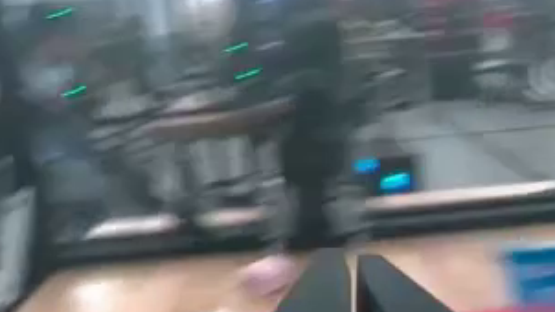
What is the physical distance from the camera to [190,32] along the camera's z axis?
10.191 ft

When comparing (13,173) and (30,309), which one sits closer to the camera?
(30,309)

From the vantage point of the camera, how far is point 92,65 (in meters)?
2.899

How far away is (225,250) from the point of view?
78.0 cm

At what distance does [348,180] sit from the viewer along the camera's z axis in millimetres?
767

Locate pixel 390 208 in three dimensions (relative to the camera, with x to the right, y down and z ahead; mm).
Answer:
(159, 74, 829)

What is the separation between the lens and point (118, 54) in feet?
9.674

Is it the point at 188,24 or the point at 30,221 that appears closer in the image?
the point at 30,221

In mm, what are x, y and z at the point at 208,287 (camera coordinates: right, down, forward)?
(-78, 151, 682)

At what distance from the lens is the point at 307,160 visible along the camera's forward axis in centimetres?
75.5

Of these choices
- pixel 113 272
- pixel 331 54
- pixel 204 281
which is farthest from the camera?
pixel 113 272

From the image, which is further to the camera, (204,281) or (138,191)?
(138,191)

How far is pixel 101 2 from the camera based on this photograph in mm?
2971

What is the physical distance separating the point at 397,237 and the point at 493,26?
3428mm

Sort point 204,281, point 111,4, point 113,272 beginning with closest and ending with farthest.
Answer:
point 204,281 → point 113,272 → point 111,4

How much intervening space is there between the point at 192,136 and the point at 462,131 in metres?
2.562

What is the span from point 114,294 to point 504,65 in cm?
367.2

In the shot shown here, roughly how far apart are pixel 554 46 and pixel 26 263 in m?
3.826

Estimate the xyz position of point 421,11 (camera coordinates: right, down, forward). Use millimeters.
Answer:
(921, -914, 3803)

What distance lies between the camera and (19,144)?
76.2cm

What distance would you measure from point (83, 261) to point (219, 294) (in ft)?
0.763

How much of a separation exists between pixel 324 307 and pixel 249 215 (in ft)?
2.712

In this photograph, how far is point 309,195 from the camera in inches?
30.10
